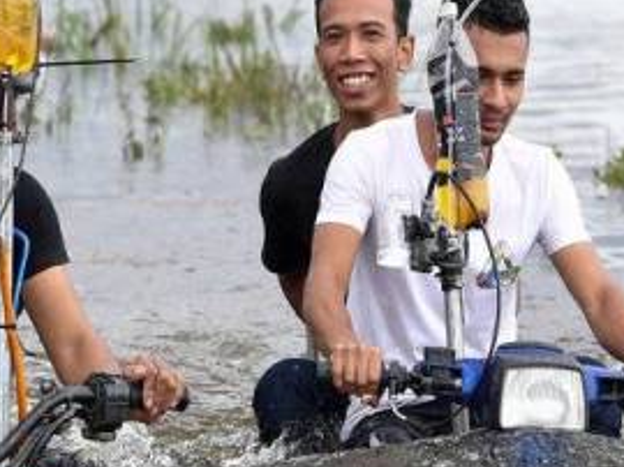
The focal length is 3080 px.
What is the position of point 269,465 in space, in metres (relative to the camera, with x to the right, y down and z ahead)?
(-0.13, 0.69, 9.20)

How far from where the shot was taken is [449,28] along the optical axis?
7.92 metres

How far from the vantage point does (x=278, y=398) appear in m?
9.15

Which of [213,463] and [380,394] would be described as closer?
[380,394]

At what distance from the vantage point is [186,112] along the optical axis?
25.7m

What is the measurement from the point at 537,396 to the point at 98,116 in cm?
1812

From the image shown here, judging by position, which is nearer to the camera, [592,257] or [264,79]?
[592,257]

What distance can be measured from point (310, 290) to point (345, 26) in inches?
43.9

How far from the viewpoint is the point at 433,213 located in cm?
819

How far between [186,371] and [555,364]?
525 centimetres

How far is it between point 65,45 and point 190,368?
15270 mm

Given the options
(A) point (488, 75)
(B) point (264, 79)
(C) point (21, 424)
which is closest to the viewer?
(C) point (21, 424)

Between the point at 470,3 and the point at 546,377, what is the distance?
112cm

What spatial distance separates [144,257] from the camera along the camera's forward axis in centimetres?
1685

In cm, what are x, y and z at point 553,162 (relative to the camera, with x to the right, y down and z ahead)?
(71, -21, 901)

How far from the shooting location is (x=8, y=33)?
277 inches

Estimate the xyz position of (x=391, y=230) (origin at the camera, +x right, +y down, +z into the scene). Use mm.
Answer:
(226, -10, 8723)

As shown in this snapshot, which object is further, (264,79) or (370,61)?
(264,79)

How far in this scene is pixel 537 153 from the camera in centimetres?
897

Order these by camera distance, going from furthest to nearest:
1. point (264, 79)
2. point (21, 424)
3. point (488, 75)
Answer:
point (264, 79)
point (488, 75)
point (21, 424)

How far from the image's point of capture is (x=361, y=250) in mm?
8925

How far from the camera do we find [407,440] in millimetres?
8613

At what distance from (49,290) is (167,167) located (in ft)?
45.1
